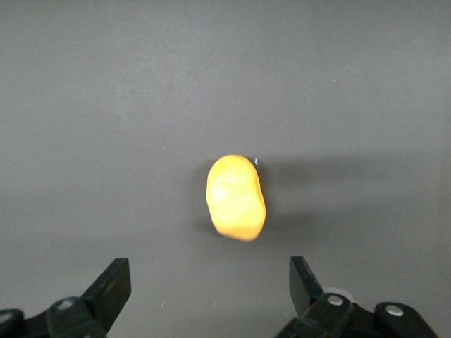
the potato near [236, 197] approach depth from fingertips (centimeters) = 11
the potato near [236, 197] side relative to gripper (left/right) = right
